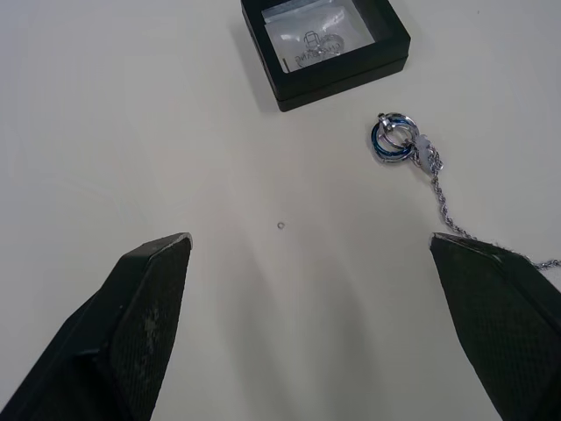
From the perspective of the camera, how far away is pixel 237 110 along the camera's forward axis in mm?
181

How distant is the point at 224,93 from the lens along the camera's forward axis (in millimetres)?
186

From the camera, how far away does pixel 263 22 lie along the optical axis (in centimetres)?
17.5

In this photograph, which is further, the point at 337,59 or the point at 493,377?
the point at 337,59

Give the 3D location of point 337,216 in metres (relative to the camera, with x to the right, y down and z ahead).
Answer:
(0.025, 0.003, 0.154)

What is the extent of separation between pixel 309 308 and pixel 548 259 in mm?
95

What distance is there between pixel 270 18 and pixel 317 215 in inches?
4.38

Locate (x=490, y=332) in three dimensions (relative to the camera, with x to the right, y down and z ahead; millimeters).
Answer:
(45, 26, 73)

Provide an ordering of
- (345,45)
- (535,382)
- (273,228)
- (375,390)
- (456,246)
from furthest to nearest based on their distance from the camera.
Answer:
(345,45) > (273,228) > (375,390) > (456,246) > (535,382)

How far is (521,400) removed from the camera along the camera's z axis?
6.4cm

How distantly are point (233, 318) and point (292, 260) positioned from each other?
0.035 metres

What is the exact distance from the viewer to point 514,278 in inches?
2.64

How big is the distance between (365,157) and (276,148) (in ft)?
0.140

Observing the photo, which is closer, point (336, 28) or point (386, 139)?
point (386, 139)

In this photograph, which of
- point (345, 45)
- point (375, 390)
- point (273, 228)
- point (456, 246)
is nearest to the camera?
point (456, 246)

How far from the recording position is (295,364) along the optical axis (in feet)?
0.445

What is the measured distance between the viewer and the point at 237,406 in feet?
0.430

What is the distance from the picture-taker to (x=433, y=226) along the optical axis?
0.145m

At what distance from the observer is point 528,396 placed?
6.3 centimetres

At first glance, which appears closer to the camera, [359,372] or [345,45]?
[359,372]

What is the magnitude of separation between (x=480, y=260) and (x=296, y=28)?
16.0cm

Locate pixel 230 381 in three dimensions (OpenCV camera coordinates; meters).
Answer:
(-0.019, 0.068, 0.135)

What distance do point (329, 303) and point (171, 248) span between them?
3.11 inches
